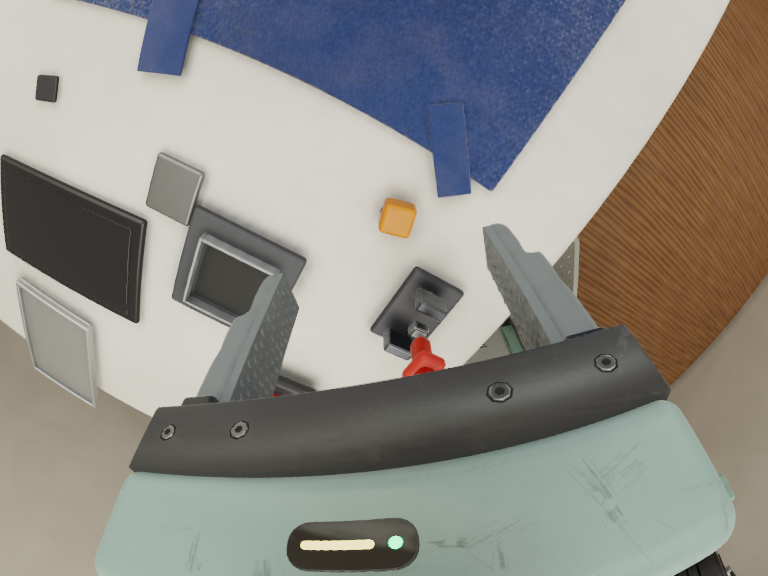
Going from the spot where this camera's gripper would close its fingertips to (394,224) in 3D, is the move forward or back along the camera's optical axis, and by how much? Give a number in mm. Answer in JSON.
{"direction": "forward", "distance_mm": 143}

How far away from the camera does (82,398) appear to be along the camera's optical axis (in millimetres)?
456

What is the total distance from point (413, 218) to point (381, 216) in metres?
0.027

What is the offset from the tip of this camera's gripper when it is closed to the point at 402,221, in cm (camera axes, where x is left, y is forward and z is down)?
(-1.5, 14.2, -4.7)

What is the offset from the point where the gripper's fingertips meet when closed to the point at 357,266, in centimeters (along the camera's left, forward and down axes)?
(2.6, 18.9, -1.3)

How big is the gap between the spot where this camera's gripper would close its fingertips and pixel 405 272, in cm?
19.4

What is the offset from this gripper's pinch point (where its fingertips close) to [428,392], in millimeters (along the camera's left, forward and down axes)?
(-7, -91, 27)

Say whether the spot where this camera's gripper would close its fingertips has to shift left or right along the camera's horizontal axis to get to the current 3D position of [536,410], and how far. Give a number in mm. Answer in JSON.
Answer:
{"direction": "right", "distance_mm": 24}

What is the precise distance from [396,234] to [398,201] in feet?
0.093

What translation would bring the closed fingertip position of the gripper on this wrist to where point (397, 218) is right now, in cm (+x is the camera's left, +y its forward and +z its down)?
(-1.1, 14.0, -5.0)

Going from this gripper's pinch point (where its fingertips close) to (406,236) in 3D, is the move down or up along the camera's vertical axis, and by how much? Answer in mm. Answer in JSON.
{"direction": "up", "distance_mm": 36}

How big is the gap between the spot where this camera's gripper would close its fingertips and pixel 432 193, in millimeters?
173

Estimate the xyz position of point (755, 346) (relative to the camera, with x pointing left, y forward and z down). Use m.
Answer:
(-2.022, 1.164, 0.318)

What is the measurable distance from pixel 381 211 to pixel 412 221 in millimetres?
30

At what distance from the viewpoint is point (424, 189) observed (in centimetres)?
30.1

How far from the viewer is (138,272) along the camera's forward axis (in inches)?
13.03

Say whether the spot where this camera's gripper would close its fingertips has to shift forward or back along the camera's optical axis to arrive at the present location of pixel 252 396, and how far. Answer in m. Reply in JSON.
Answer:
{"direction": "back", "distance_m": 0.049}

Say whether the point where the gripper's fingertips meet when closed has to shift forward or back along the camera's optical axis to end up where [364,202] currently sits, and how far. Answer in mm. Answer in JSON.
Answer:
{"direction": "forward", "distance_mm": 155}

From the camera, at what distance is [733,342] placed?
4.302ft

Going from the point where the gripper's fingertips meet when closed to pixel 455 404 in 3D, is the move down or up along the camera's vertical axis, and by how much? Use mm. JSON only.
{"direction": "down", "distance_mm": 28}
